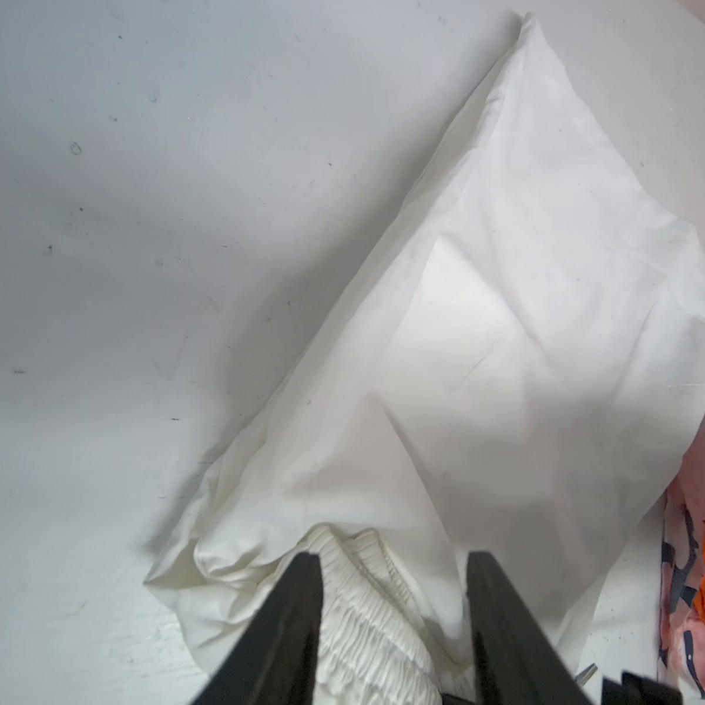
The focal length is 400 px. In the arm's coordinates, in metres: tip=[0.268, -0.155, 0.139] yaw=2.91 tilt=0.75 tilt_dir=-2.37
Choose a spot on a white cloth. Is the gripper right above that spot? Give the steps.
White cloth: at (488, 405)
Where the gripper would land: (288, 480)
Gap right in the picture ~ 0.134 m
Gap up in the picture ~ 0.037 m
Picture right, in the arm's axes = (cos(yaw), sin(yaw)) = (cos(2.91), sin(2.91)) = (-0.973, 0.230)
Picture up, in the arm's axes = (-sin(yaw), cos(yaw)) = (-0.230, -0.973)
Move = gap right * picture right + gap up * picture up = 0.134 * (-0.973, 0.230) + 0.037 * (-0.230, -0.973) = (-0.139, -0.005) m
New position = tip + move = (0.268, -0.155) + (-0.139, -0.005) = (0.129, -0.160) m
Length of the move = sqrt((-0.139)**2 + (-0.005)**2) = 0.139 m
Lined up (within 0.02 m)? 0.139 >= 0.02, so no
